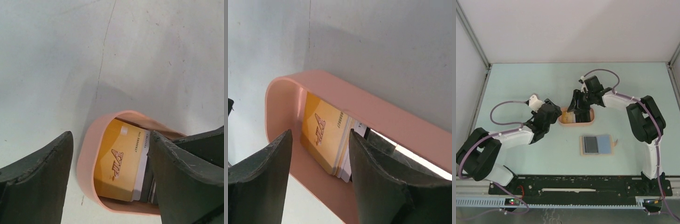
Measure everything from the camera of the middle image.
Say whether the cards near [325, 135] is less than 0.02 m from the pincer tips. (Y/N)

N

